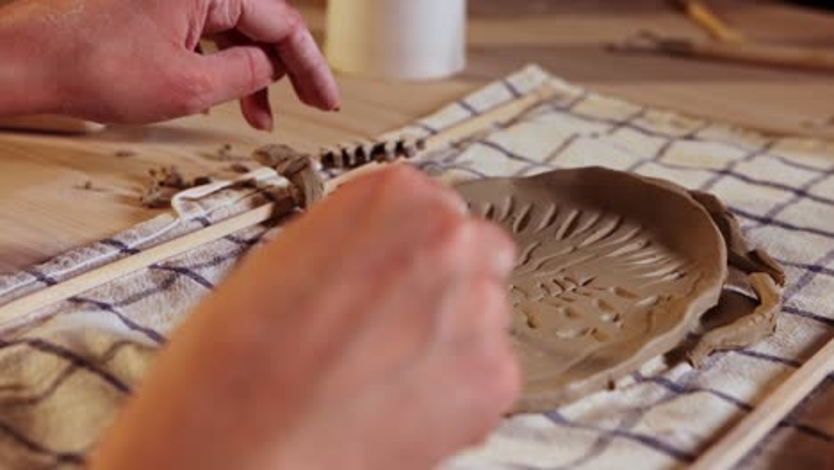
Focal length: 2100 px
**Question:** Depth estimate for the rolled clay edge at column 744, row 324, please. Measure in inches.
**Answer:** 42.6

